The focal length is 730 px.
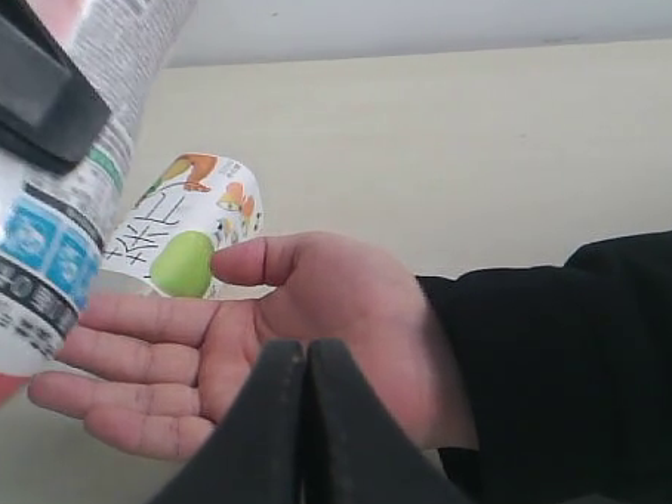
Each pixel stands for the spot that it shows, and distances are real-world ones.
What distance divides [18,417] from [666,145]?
1.469 feet

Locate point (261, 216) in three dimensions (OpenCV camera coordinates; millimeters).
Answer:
(-49, -23, 475)

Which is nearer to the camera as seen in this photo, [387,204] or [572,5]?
[387,204]

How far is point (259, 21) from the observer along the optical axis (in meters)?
0.642

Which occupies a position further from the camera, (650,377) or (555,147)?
(555,147)

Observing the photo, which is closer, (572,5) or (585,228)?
(585,228)

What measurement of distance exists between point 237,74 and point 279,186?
0.183 meters

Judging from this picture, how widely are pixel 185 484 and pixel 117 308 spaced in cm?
22.4

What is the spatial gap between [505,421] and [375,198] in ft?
0.875

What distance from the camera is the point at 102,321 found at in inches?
11.32

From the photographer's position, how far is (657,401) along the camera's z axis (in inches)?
9.90

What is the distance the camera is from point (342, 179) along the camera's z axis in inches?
20.51

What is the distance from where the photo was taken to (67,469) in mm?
364

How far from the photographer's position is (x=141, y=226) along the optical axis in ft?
1.304

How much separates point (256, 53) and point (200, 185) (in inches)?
11.23

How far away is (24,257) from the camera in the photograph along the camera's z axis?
155 millimetres

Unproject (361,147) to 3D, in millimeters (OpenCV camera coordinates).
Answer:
(20, -80, 549)

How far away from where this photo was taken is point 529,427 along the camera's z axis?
252 mm

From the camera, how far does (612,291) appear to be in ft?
0.860

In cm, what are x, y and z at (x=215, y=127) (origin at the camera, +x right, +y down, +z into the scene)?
(-9.9, -10.2, 59.0)

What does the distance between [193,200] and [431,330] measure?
19.7 cm

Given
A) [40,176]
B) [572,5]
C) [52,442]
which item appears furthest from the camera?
[572,5]

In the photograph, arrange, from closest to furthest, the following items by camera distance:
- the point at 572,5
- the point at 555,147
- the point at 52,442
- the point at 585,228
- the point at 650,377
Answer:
the point at 650,377
the point at 52,442
the point at 585,228
the point at 555,147
the point at 572,5
